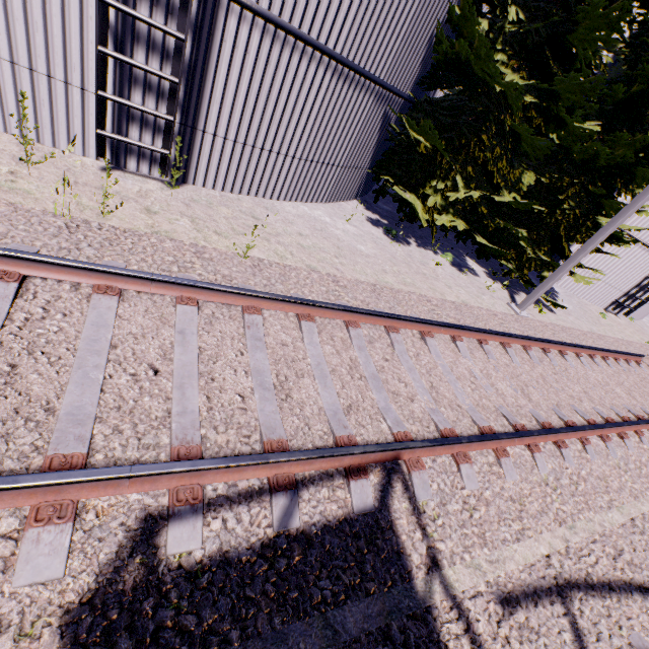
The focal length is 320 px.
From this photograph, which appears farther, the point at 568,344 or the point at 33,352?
the point at 568,344

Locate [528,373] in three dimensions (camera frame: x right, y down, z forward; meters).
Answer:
(4.03, 0.97, 6.41)

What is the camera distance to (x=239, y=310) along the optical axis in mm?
4082

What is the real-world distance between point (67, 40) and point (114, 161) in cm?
153

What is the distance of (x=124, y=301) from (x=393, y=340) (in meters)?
3.62

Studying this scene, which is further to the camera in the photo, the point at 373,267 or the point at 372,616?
the point at 373,267

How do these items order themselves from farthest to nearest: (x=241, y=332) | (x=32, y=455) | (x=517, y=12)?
(x=517, y=12)
(x=241, y=332)
(x=32, y=455)

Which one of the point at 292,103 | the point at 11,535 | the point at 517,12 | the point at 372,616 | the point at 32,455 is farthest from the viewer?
the point at 517,12

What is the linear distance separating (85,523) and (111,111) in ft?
18.2

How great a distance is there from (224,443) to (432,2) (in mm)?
8608

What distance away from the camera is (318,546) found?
2.65 meters

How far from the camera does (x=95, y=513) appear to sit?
213 cm

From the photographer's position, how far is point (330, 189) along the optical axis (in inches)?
323

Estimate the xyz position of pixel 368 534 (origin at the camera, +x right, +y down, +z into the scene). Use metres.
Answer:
(0.39, 1.88, 2.90)

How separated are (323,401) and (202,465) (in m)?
1.55

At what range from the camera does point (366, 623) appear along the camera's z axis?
251 cm

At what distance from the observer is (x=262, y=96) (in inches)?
218

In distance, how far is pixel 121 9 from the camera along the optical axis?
393cm

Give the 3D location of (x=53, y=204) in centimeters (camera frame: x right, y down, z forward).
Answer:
(-349, -154, 417)

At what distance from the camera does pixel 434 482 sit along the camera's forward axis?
354 cm

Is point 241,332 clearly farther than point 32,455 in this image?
Yes

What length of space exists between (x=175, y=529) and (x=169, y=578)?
0.27 metres

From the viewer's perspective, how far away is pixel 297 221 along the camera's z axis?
6996mm
